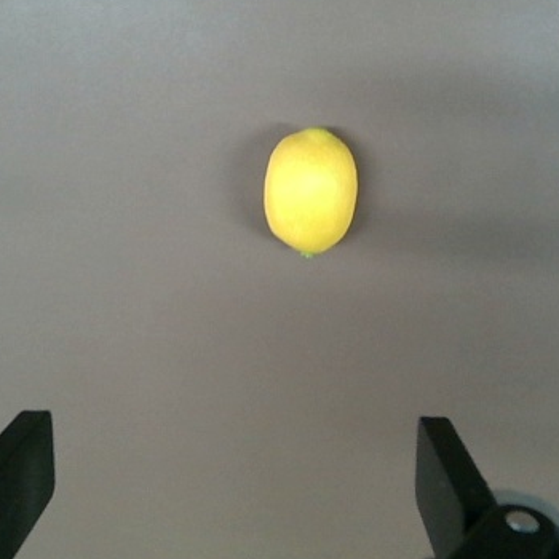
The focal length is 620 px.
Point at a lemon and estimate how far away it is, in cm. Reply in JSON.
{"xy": [310, 189], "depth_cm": 39.8}
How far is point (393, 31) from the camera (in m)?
0.42
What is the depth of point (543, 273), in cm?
46.8
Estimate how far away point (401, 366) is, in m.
0.49
